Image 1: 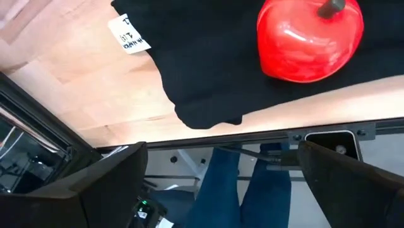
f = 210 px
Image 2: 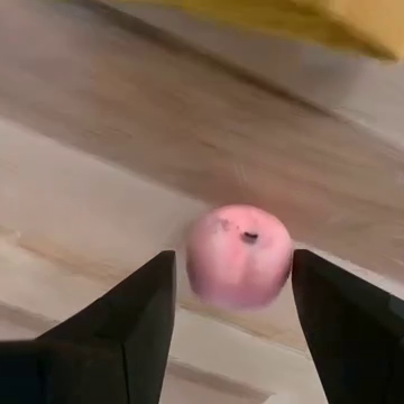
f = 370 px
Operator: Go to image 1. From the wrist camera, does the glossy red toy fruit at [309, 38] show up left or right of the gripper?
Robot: For the glossy red toy fruit at [309, 38], it's right.
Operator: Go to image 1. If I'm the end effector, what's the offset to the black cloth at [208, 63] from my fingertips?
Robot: 0.8 centimetres to the left, 3.5 centimetres up and 8.5 centimetres forward to reach the black cloth at [208, 63].
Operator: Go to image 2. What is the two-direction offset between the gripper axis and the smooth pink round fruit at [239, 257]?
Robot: 0.1 centimetres to the left and 0.9 centimetres up in the gripper's own frame.
